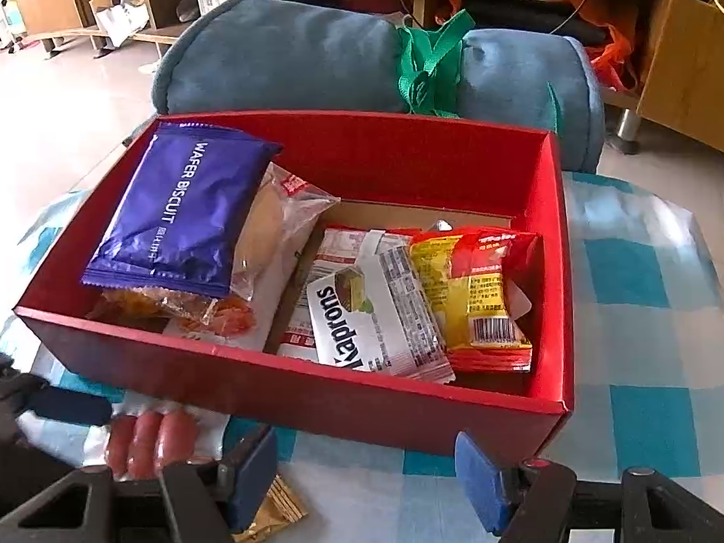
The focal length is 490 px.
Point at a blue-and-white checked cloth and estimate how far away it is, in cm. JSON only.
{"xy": [665, 400], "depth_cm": 23.2}
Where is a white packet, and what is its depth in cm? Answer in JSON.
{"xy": [373, 321], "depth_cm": 23.0}
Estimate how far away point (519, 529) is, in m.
0.070
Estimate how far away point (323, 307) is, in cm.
24.5
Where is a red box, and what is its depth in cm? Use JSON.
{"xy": [398, 160], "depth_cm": 30.1}
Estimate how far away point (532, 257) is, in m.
0.250
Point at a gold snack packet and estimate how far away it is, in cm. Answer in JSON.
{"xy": [283, 508], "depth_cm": 21.4}
